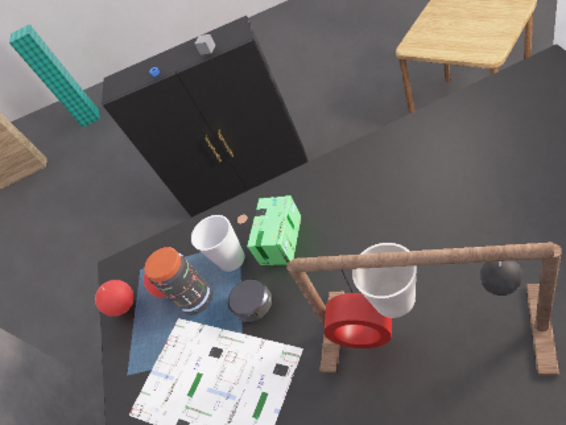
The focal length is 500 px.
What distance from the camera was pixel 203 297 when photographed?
3.384 ft

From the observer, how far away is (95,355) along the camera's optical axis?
7.362 feet

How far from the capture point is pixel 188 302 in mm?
1012

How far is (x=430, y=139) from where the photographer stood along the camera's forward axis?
1.134 metres

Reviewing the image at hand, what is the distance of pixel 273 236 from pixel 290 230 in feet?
0.185

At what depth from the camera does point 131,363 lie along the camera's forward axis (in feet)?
3.390

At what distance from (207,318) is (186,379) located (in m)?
0.130

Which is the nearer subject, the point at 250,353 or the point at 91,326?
the point at 250,353

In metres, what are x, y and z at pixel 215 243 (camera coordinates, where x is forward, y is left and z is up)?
(1.107, 0.147, -0.068)

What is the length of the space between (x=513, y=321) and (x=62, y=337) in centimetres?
215.3

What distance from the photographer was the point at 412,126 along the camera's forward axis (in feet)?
3.870

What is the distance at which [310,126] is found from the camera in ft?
8.890

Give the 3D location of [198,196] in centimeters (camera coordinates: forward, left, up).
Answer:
(246.7, 40.7, 7.8)

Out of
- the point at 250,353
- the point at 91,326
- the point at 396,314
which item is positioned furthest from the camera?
the point at 91,326

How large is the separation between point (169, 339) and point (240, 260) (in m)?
0.220

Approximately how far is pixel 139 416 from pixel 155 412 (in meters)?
0.034

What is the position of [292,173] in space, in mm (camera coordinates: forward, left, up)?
(1219, -23, 93)

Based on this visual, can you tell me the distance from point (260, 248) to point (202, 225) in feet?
0.463

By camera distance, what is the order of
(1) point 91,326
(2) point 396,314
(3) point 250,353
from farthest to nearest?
(1) point 91,326, (3) point 250,353, (2) point 396,314

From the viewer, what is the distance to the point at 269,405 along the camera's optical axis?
2.861 feet

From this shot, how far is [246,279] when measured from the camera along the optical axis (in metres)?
1.068
